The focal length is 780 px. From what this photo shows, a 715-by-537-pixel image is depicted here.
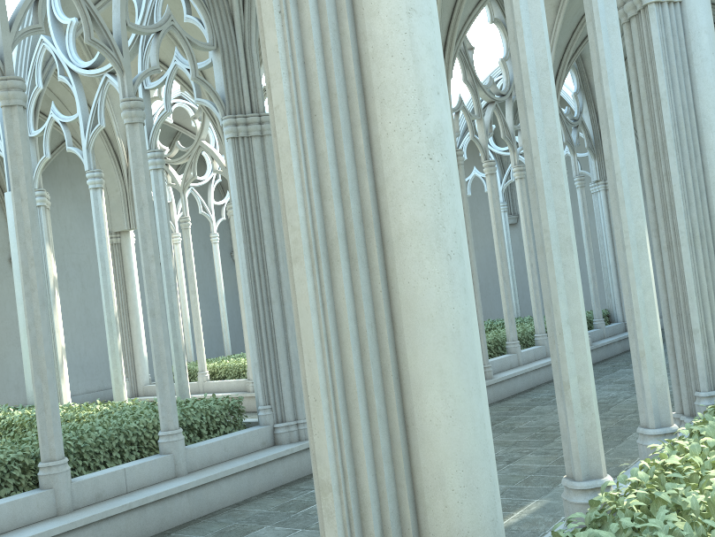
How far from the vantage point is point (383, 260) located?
7.77 ft

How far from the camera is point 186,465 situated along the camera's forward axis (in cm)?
755

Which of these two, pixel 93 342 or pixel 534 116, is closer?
pixel 534 116

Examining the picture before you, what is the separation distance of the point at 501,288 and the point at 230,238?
14.2 meters

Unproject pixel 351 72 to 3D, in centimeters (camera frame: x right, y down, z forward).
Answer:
(-2, -59, 238)

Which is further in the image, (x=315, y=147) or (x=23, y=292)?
(x=23, y=292)

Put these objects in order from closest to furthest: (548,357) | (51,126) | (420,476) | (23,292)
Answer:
1. (420,476)
2. (23,292)
3. (51,126)
4. (548,357)

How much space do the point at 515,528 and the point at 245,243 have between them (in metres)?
4.42

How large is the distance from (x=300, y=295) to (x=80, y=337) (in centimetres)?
2047

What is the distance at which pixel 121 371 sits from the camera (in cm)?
1062

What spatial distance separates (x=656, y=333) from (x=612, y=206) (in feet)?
2.75

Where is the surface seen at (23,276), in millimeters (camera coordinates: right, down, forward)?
(-2810, 67, 6547)

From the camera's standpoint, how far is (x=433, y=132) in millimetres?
2356

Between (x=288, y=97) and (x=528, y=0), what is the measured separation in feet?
6.86

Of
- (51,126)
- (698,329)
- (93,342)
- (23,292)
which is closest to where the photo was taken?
(698,329)

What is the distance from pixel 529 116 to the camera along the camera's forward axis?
12.8 feet

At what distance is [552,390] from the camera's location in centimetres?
1288

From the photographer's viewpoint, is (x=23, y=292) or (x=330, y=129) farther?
(x=23, y=292)

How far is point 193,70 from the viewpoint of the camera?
855cm

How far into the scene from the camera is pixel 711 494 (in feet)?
9.76

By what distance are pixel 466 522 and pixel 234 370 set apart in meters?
14.3

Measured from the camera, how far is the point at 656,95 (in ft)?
20.4

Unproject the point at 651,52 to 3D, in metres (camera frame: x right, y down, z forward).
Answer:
(2.30, -1.68, 6.19)
